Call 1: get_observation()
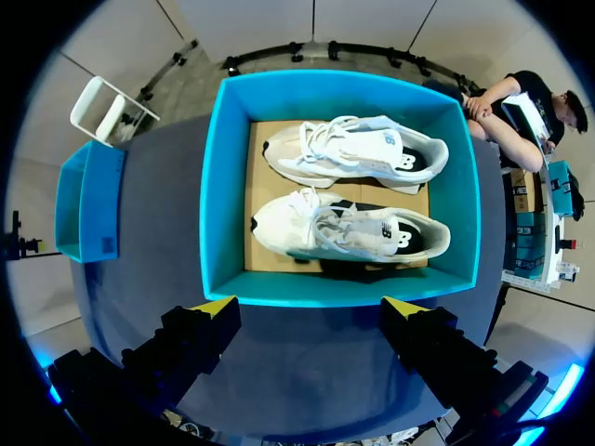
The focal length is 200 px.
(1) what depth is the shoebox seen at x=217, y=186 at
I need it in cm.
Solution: It's roughly 22.7 cm from the lens.
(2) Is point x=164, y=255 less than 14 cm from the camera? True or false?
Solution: False
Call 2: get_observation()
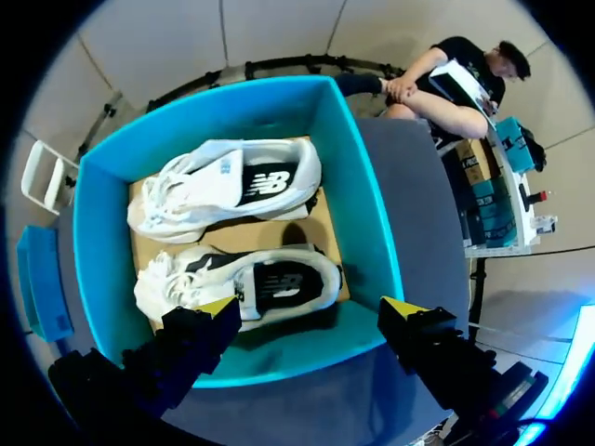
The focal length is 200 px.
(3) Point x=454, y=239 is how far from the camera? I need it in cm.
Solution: That's 35.7 cm.
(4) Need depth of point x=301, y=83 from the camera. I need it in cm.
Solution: Somewhere near 18.5 cm.
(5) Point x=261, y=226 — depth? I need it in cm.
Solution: Roughly 28.4 cm from the viewpoint.
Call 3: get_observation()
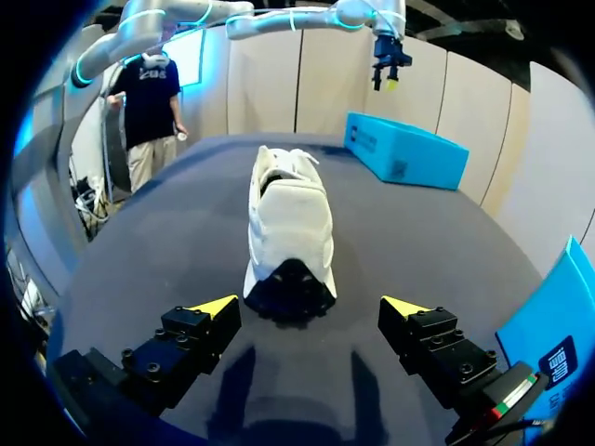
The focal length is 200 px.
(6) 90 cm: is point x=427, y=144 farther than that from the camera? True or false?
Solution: False
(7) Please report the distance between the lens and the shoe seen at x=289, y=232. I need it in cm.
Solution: 12.3 cm or so.
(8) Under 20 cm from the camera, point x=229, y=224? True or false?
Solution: False
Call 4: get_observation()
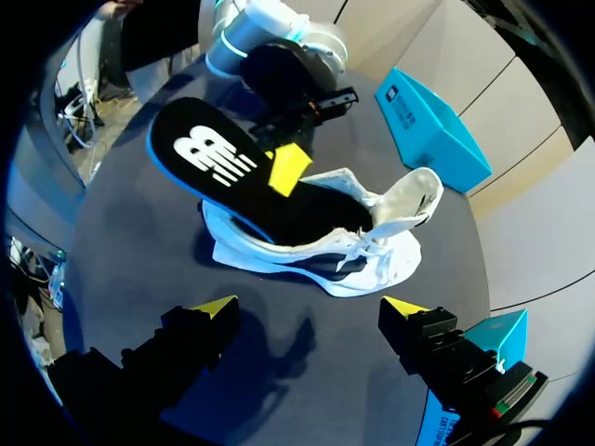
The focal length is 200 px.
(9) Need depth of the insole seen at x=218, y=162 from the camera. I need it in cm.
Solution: 10.4 cm from the camera.
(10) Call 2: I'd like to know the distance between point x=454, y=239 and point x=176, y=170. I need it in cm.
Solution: Straight line: 52.1 cm.
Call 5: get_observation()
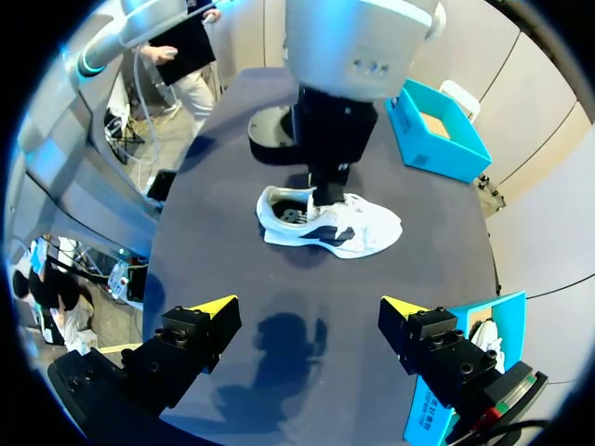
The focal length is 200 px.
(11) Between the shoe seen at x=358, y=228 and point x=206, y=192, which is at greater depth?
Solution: That's point x=206, y=192.
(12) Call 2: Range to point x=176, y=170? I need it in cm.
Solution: Roughly 18.3 cm from the viewpoint.
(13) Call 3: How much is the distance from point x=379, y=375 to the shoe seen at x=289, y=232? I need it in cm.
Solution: It's about 14.3 cm.
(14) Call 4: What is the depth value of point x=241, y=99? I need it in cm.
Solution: Looks like 33.8 cm.
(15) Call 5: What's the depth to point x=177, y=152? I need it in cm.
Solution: 139.6 cm or so.
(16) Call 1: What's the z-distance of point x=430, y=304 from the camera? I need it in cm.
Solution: Approximately 34.5 cm.
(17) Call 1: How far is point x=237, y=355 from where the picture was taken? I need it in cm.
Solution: Close to 34.3 cm.
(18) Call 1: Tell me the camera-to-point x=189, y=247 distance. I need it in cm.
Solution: I'd say 34.1 cm.
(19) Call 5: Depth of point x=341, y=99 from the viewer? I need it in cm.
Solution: Around 12.5 cm.
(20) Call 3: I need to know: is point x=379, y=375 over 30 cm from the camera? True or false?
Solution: False
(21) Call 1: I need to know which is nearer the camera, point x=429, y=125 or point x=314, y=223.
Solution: Point x=314, y=223 is the nearer one.
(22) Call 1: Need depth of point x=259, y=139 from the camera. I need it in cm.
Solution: It's roughly 33.4 cm from the lens.
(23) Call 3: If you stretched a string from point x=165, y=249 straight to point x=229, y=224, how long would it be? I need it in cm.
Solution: approx 10.6 cm
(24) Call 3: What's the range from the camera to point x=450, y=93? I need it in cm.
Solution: The camera is 121.9 cm from point x=450, y=93.
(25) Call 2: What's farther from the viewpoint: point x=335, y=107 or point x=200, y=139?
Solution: Point x=200, y=139.
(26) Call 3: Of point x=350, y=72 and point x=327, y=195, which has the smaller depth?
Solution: Point x=327, y=195 is closest.
